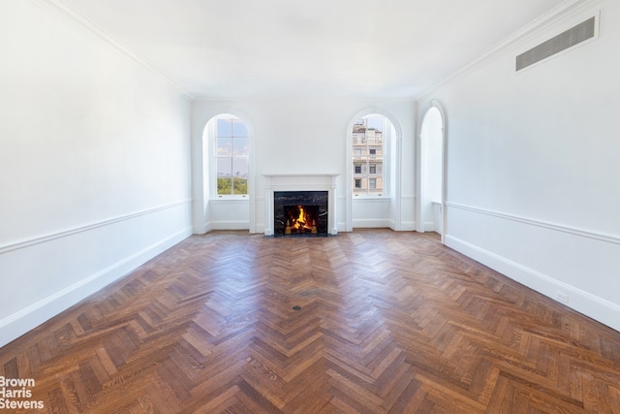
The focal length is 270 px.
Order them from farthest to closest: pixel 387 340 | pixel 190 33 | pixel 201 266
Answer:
pixel 201 266 → pixel 190 33 → pixel 387 340

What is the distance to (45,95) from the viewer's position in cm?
251

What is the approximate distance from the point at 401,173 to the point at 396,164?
0.23m

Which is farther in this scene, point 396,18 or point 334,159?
point 334,159

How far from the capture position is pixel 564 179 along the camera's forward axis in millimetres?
2787

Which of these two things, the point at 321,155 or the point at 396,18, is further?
the point at 321,155

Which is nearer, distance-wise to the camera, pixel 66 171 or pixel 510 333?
pixel 510 333

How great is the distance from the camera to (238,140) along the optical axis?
6539 millimetres

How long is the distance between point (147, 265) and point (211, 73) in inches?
127

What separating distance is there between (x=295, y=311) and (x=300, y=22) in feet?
10.1

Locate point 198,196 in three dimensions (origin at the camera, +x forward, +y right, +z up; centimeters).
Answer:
(600, -249, 24)

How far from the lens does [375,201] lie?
6.67 meters

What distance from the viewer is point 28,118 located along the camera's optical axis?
7.73 feet

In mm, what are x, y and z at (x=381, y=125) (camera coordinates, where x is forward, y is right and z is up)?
(6676, 1760, 2012)

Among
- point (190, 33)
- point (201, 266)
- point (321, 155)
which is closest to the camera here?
point (190, 33)

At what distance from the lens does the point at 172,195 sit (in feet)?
16.8

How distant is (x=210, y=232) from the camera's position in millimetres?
6281

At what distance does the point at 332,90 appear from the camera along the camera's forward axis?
5441mm

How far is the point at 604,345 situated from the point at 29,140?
5007mm

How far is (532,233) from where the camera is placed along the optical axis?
319cm

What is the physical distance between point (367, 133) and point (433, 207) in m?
2.35

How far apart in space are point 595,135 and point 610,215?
748mm

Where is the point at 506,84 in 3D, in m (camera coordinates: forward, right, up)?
(3.51, 2.55, 1.59)
